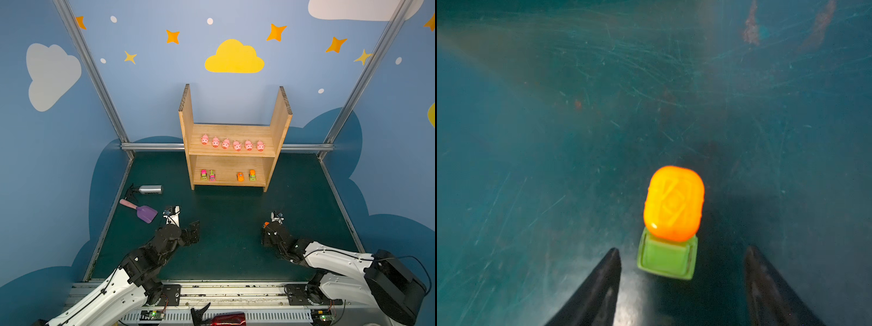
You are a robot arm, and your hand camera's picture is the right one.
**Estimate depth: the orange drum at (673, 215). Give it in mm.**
84 mm

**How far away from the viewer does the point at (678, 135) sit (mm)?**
127 mm

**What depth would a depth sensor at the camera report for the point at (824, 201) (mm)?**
98 mm

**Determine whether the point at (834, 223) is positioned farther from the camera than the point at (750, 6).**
nope

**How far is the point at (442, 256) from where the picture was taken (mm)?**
156 mm

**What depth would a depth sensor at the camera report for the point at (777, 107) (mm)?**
113 mm

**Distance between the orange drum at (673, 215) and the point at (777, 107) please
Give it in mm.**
92 mm

